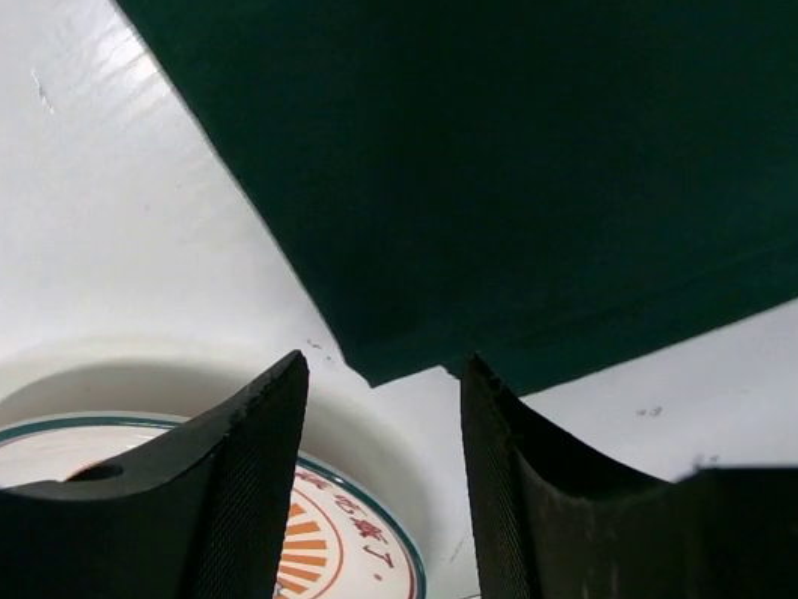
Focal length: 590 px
Horizontally speaking, is the cloth @ (x=551, y=152) right of the tool tip?
Yes

does the plate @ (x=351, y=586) fall within 90 millimeters of gripper tips
No

How far away along the pointing direction is the cloth @ (x=551, y=152) from the gripper fingertips?
40 millimeters

